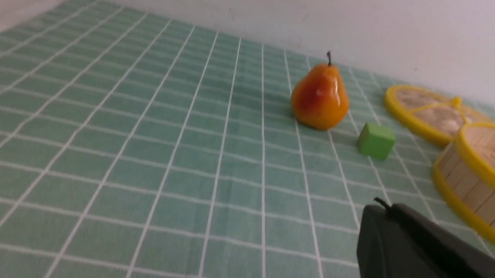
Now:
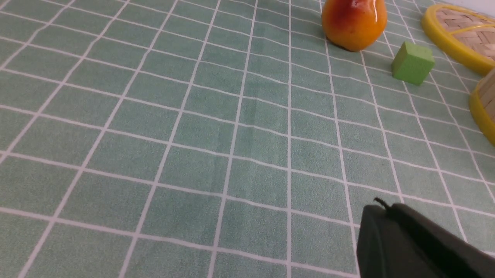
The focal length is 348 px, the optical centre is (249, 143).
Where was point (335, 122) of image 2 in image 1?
[307, 198]
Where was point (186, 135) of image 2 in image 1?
[163, 217]
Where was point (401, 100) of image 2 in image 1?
[368, 174]
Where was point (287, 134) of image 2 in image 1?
[261, 212]
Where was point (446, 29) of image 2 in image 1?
[405, 108]
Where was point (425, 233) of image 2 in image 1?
on the gripper
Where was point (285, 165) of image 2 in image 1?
[259, 243]
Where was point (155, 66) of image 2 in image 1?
[136, 151]
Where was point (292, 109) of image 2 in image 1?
[266, 187]
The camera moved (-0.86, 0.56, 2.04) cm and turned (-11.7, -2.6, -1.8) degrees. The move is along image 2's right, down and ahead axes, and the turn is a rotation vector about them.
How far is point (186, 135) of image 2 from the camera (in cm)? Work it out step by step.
Match in image 1: (163, 217)
Lens distortion: small
With the camera's turn undone = (163, 217) rotated by (11.7, 2.6, 1.8) degrees = (180, 142)
Parallax in y = 142 - 135 = 7 px, too small to triangulate
Estimated depth ≈ 27.2 cm
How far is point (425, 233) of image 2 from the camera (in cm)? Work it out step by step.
Match in image 1: it moves with the camera, so can't triangulate
Estimated depth ≈ 9.6 cm
